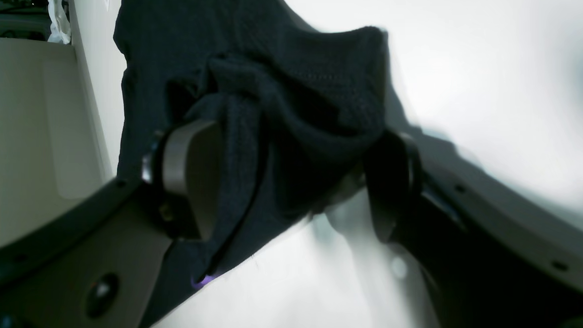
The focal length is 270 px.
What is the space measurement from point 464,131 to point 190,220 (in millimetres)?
93

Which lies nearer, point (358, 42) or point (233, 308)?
point (358, 42)

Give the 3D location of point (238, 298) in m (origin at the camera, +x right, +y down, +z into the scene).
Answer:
(-0.042, 0.108, 0.217)

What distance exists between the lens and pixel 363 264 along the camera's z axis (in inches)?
5.00

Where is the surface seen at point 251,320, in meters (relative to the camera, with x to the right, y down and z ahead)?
(-0.031, 0.120, 0.207)

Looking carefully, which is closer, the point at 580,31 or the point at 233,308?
the point at 580,31

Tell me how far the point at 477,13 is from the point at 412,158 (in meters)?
0.053

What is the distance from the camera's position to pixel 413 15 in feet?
0.323

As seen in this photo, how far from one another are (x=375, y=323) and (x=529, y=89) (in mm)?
111

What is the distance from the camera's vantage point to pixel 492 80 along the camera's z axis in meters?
0.084

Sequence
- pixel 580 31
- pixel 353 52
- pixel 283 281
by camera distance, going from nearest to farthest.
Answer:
pixel 580 31 < pixel 353 52 < pixel 283 281

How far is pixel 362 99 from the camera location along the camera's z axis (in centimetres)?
9.7

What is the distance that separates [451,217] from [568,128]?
0.045 metres

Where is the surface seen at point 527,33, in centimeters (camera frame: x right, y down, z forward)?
(6.7, -3.7, 7.7)

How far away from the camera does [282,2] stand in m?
0.139

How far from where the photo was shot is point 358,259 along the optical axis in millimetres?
129

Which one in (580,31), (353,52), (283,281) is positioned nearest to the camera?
(580,31)

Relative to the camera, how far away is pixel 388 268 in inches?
4.62

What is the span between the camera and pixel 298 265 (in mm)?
161

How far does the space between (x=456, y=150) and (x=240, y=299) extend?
192 millimetres

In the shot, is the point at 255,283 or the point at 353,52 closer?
the point at 353,52

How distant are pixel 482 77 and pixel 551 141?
2.6 cm

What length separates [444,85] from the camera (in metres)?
0.094
